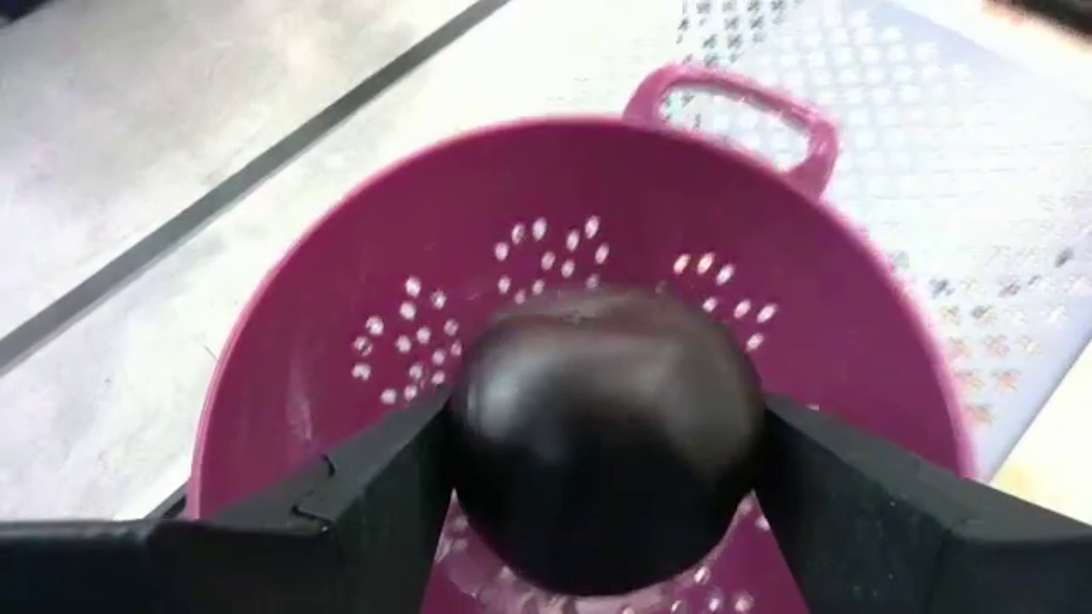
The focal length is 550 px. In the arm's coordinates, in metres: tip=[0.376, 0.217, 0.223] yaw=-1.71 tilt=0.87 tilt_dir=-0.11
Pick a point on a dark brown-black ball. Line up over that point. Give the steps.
Dark brown-black ball: pixel (608, 434)
Where the gripper would land: (602, 408)
Error right in the image ≈ -0.001 m
Error up in the image ≈ -0.014 m
Image right, in the arm's axes = (cos(yaw), sin(yaw)) = (cos(-1.71), sin(-1.71)) = (-0.139, -0.990)
Image up, in the arm's axes = (-sin(yaw), cos(yaw)) = (0.990, -0.139)
Move = error right * image right + error up * image up = -0.001 * (-0.139, -0.990) + (-0.014) * (0.990, -0.139) = (-0.014, 0.003) m
New position = tip + move = (0.376, 0.217) + (-0.014, 0.003) = (0.362, 0.220) m
Length of the move = sqrt((-0.014)^2 + 0.003^2) = 0.014 m
Lined up already (within 0.02 m)? 0.014 < 0.02, so yes
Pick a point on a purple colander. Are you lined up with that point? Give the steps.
Purple colander: pixel (342, 341)
Where the gripper would land: (602, 408)
Error right in the image ≈ -0.068 m
Error up in the image ≈ 0.029 m
Image right, in the arm's axes = (cos(yaw), sin(yaw)) = (cos(-1.71), sin(-1.71)) = (-0.139, -0.990)
Image up, in the arm's axes = (-sin(yaw), cos(yaw)) = (0.990, -0.139)
Move = error right * image right + error up * image up = -0.068 * (-0.139, -0.990) + 0.029 * (0.990, -0.139) = (0.038, 0.063) m
New position = tip + move = (0.376, 0.217) + (0.038, 0.063) = (0.414, 0.280) m
Length of the move = sqrt(0.038^2 + 0.063^2) = 0.074 m
Lined up (within 0.02 m)? 0.074 >= 0.02, so no
